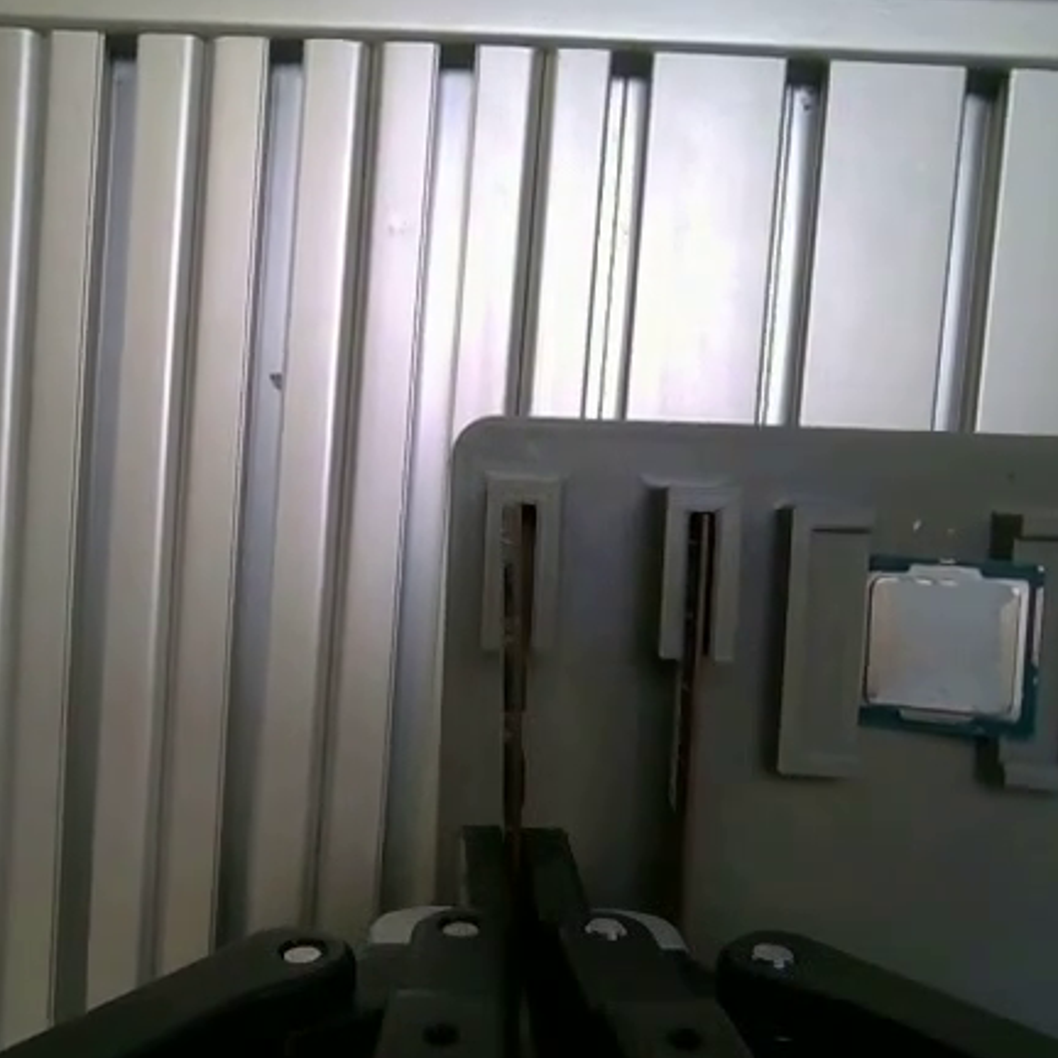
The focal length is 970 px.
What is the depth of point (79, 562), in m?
0.233
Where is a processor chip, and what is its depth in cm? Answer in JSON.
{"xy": [949, 623], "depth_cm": 20.3}
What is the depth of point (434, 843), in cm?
22.8
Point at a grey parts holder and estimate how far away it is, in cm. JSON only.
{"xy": [1010, 873], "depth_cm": 21.3}
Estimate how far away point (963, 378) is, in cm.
21.6
